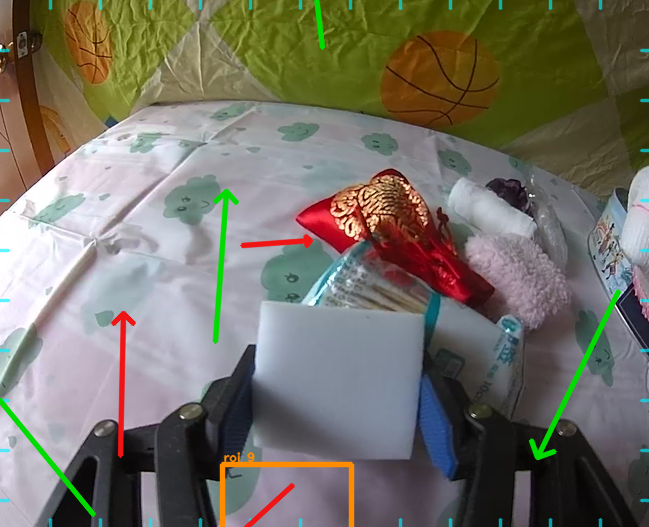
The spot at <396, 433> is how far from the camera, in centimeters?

9.1 centimeters

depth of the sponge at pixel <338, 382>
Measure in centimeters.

9.4 centimeters

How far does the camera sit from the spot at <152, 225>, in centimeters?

19.8 centimeters

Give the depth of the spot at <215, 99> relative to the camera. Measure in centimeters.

39.7 centimeters

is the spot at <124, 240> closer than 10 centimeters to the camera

no

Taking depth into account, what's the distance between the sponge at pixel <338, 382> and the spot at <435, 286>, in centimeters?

7.7 centimeters

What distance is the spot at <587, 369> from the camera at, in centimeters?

14.1 centimeters

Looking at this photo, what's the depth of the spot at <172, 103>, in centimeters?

40.2 centimeters

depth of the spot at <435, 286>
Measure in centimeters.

14.5 centimeters

